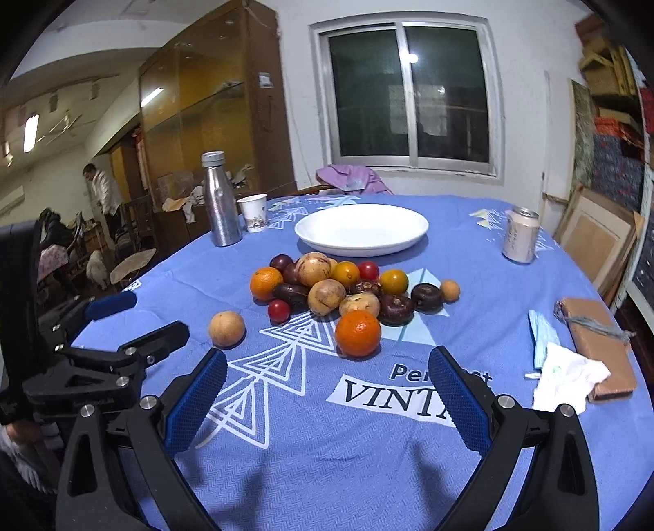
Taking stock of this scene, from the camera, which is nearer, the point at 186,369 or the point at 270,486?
the point at 270,486

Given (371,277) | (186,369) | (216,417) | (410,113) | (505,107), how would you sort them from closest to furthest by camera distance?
(216,417)
(186,369)
(371,277)
(505,107)
(410,113)

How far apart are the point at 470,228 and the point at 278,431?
540 mm

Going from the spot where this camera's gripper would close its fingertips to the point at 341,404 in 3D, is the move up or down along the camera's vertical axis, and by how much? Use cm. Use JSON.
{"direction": "down", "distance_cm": 6.9}

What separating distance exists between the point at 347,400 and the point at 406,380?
0.059 meters

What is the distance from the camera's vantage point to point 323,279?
1.022ft

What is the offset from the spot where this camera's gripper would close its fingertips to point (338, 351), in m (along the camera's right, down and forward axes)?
(0.009, 0.039, 0.126)

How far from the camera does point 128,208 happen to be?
5.014ft

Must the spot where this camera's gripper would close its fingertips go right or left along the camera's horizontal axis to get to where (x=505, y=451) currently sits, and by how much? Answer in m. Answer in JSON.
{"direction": "right", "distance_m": 0.046}

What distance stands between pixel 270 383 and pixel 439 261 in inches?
12.75

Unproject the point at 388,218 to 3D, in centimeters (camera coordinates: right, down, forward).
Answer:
(13.4, -13.6, 54.6)

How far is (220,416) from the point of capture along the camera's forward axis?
0.186 m

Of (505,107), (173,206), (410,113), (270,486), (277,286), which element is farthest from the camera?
(173,206)

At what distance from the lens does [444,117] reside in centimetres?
124.0

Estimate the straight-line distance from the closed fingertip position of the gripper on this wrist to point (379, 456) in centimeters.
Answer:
10.0

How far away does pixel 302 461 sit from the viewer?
0.149 meters

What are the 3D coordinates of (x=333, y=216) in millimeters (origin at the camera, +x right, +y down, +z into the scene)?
(11, -143, 571)

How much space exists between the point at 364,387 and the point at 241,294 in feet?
0.778

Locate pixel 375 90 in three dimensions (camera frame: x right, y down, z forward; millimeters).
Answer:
(310, -1258, 1319)

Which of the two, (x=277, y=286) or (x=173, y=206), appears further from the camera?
(x=173, y=206)

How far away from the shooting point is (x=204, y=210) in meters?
1.399

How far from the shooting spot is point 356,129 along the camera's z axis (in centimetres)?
152.9

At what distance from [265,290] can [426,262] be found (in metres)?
0.257

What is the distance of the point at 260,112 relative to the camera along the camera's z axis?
3.933 feet

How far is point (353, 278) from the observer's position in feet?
1.085

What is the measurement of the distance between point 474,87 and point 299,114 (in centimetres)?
118.7

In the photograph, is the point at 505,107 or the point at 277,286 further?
the point at 505,107
